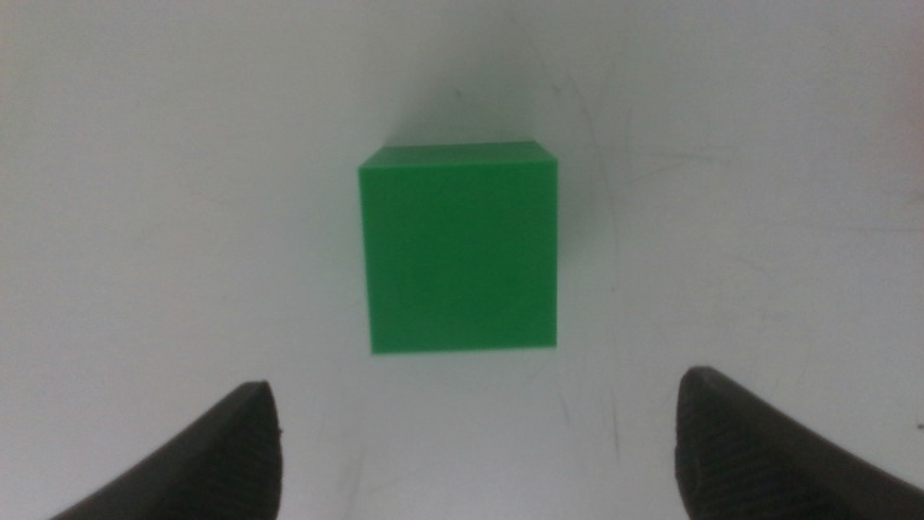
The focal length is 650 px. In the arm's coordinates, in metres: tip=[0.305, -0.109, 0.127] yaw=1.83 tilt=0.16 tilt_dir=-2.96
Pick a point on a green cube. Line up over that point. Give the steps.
Green cube: pixel (459, 200)
Spot straight below the gripper: (479, 334)
Offset right in the picture ≈ -0.003 m
Offset up in the picture ≈ 0.034 m
Picture right, in the arm's axes = (cos(yaw), sin(yaw)) = (cos(1.83), sin(1.83)) = (-0.256, 0.967)
Picture up, in the arm's axes = (-sin(yaw), cos(yaw)) = (-0.967, -0.256)
Move = offset right × picture right + offset up × picture up = -0.003 × (-0.256, 0.967) + 0.034 × (-0.967, -0.256) = (-0.032, -0.012) m
Goal = tip + move = (0.305, -0.109) + (-0.032, -0.012) = (0.273, -0.121) m
Distance to move = √((-0.032)² + (-0.012)²) = 0.034 m
Already lined up (within 0.02 m)? 0.034 ≥ 0.02, so no
